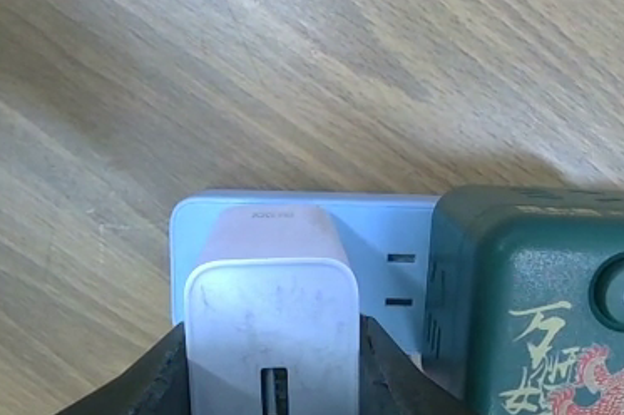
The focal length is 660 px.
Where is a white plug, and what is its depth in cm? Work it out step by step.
Position in the image: (271, 293)
Endpoints: (189, 364), (357, 364)
Apparent size = 357 - 189 = 168 px
Actual size ~ 3.1 cm
Distance = focal length * actual size / apparent size = 660 * 3.1 / 168 = 12.2 cm
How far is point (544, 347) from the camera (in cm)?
12.6
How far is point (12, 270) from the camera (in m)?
0.217
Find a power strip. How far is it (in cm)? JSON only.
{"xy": [383, 228], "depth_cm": 18.1}
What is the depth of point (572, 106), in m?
0.199
